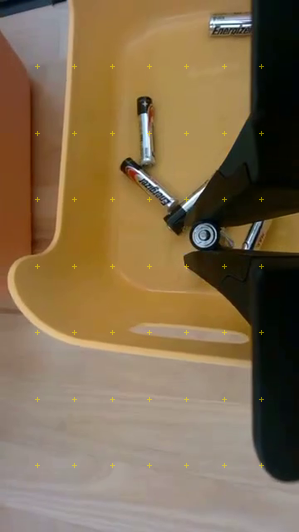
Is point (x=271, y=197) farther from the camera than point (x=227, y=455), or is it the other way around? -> Point (x=227, y=455).
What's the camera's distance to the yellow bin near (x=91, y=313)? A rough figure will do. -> 125 millimeters.
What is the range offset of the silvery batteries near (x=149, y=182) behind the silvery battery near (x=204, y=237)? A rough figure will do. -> 77 millimeters.
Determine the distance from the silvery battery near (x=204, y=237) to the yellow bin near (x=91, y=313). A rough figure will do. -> 65 millimeters.
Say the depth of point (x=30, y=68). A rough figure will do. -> 209 millimeters.
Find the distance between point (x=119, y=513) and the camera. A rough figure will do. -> 176 millimeters.
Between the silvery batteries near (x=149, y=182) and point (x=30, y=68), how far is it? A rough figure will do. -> 144 millimeters.
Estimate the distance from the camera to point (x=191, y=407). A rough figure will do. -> 169 millimeters.
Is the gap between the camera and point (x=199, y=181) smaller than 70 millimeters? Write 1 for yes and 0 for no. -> 0
